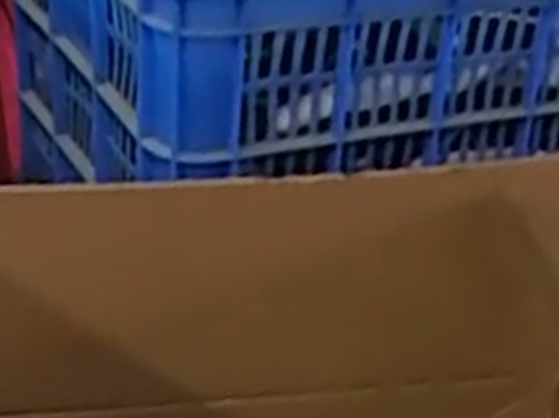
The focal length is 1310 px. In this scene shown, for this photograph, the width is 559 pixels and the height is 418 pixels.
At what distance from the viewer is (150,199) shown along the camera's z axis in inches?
33.04

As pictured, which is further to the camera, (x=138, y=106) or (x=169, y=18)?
(x=138, y=106)

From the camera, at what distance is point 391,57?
2.896 feet

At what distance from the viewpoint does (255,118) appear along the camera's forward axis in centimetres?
86.6

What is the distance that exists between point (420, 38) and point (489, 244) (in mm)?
152

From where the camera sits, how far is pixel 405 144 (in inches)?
36.34

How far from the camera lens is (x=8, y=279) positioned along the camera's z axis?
0.841 metres

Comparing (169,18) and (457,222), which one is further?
(457,222)

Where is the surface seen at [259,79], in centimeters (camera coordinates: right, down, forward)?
(-1.3, -8.3, 84.8)

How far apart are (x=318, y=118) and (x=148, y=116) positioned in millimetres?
115

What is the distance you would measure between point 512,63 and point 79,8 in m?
0.321

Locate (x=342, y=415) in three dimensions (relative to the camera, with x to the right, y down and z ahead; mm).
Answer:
(46, 150, 952)

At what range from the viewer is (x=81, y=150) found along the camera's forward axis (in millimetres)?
1024

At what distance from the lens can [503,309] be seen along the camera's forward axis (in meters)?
0.943

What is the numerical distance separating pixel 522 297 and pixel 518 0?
0.687 feet

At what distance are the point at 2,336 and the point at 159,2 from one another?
242mm

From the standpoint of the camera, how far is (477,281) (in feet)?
3.041

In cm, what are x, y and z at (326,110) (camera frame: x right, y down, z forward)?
(3.2, -6.6, 88.9)

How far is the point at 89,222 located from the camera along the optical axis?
0.837 metres

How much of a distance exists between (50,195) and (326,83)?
7.73 inches

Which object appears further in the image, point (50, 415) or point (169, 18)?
point (50, 415)
